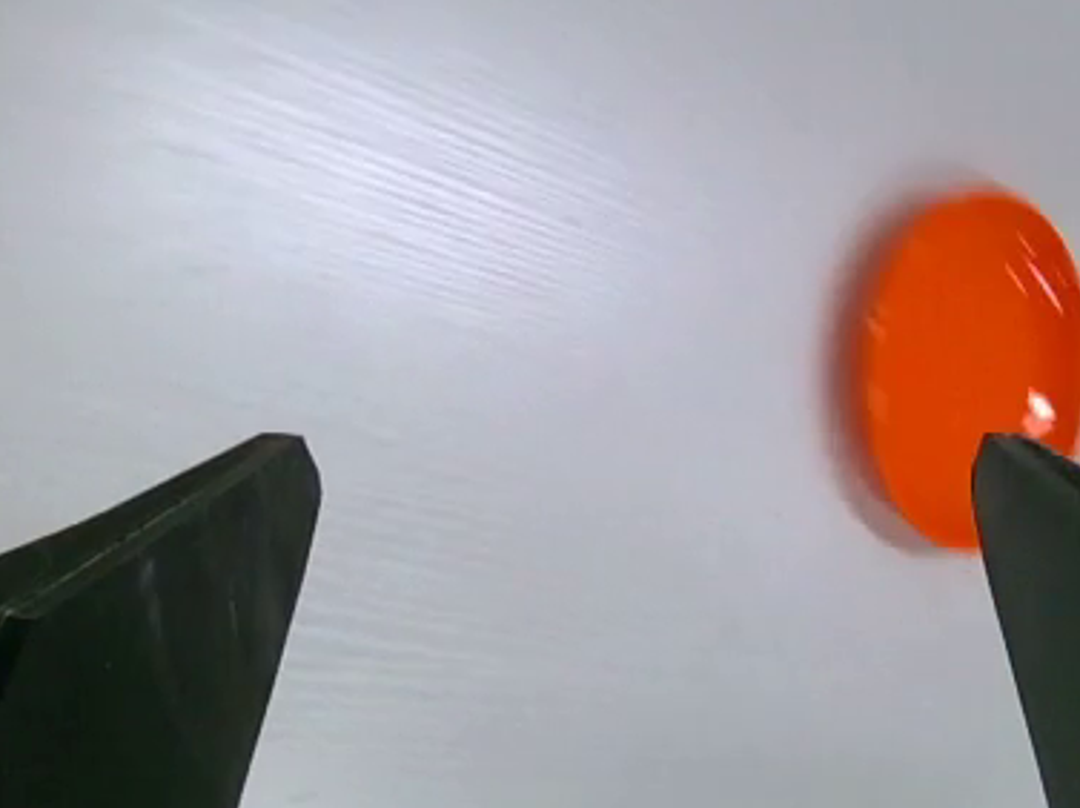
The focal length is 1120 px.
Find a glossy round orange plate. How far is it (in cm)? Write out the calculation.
Pixel: (975, 345)
Edge pixels: (974, 193), (974, 548)
Apparent size = 548 − 193 = 355 px
Physical size ≈ 14.8 cm
Depth = focal length × physical size ÷ apparent size = 1120 × 14.8 ÷ 355 = 46.7 cm
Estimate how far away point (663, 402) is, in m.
0.38
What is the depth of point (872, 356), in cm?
43.4
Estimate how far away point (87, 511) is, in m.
0.27
